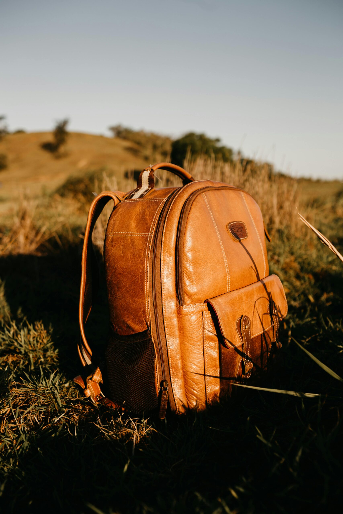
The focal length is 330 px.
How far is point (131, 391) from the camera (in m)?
0.588
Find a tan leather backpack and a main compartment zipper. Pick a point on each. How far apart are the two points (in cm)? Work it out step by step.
Tan leather backpack: at (180, 294), depth ≈ 55.0 cm
Main compartment zipper: at (158, 290), depth ≈ 55.3 cm
Difference across the image ≈ 3.6 cm
Depth difference = 55.3 - 55.0 = 0.3 cm
Distance = √(difference across the image² + depth difference²) = √(3.6² + 0.3²) = 3.6 cm
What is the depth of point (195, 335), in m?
0.558
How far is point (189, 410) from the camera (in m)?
0.566
